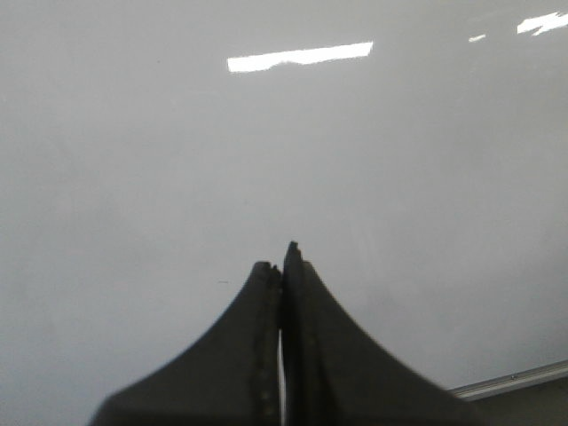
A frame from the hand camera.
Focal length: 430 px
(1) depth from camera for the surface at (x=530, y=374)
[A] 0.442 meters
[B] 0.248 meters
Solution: [A] 0.442 meters
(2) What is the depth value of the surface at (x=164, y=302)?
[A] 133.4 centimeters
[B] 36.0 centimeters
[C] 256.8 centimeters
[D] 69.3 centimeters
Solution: [B] 36.0 centimeters
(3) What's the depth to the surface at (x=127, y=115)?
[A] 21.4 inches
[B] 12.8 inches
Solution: [B] 12.8 inches
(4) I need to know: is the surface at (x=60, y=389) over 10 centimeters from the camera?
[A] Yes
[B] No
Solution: [A] Yes
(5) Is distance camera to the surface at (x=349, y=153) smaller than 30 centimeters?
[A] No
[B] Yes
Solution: [A] No
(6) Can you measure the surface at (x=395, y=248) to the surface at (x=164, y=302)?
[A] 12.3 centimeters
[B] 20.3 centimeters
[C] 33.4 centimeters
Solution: [B] 20.3 centimeters
